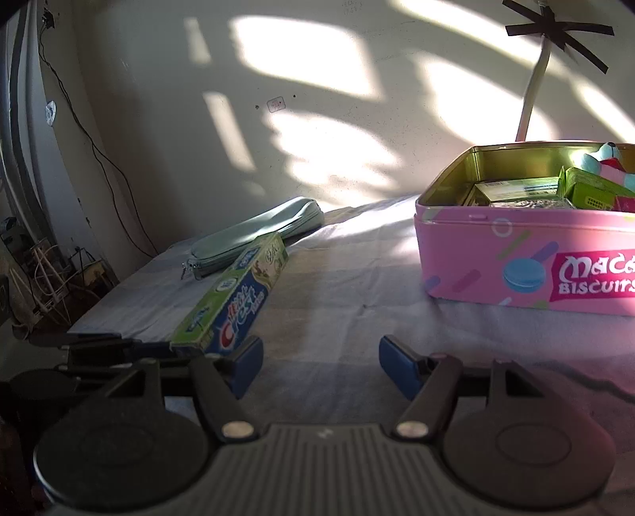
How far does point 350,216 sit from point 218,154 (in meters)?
0.33

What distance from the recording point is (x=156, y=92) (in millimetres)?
509

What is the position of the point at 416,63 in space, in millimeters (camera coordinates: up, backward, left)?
(328, -358, -143)

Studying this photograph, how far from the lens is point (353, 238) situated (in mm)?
371

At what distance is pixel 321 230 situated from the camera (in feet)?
1.41

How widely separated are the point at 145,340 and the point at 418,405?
34.0 cm

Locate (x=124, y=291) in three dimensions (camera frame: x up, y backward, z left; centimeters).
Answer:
(-3.7, -51.7, 42.0)

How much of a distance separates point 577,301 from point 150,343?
319 mm

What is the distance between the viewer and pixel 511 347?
0.489 feet

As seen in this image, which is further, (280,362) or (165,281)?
(165,281)

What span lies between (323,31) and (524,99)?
0.34 m

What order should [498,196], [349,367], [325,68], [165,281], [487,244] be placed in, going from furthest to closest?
[165,281] → [325,68] → [498,196] → [349,367] → [487,244]

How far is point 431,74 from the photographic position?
0.36 metres

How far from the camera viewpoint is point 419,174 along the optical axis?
0.46 m

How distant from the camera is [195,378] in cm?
7.8

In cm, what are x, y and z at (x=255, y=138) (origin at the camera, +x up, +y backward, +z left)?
(26.2, -51.8, 13.4)

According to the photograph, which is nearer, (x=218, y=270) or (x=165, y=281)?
(x=218, y=270)

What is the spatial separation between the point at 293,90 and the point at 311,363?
0.46m

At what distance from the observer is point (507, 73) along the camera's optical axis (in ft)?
1.03

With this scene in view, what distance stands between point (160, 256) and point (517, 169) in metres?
0.77

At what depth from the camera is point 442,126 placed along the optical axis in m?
0.40

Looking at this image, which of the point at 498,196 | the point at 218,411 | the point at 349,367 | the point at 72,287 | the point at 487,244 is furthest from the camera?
the point at 72,287

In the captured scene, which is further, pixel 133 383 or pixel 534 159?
pixel 534 159
